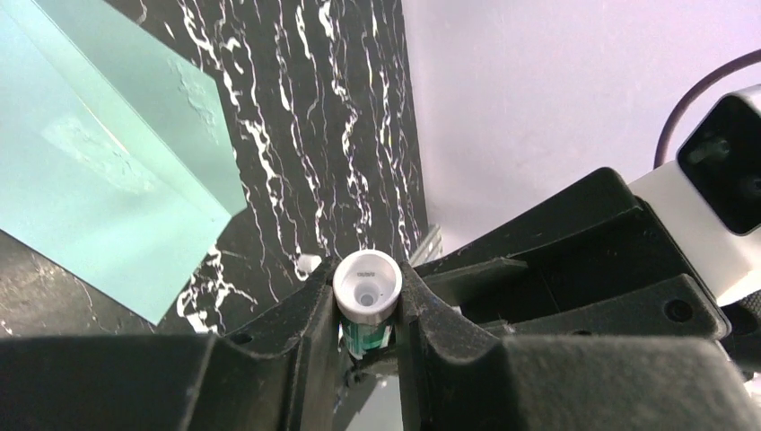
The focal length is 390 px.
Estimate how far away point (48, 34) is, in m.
0.228
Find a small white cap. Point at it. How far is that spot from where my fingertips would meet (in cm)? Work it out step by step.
Where the fingertips would meet: pixel (367, 265), depth ≈ 14.9 cm
Small white cap: pixel (368, 273), depth ≈ 11.9 cm
Forward = object depth − fingertip depth = 11.9 − 14.9 = -3.0 cm
Right of the fingertips ≈ 0.1 cm
Down from the fingertips ≈ -0.1 cm
Total distance = √(forward² + right² + down²) = √((-3.0)² + 0.1² + (-0.1)²) = 3.0 cm
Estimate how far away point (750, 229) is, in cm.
14.1
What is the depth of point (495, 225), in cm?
79.7
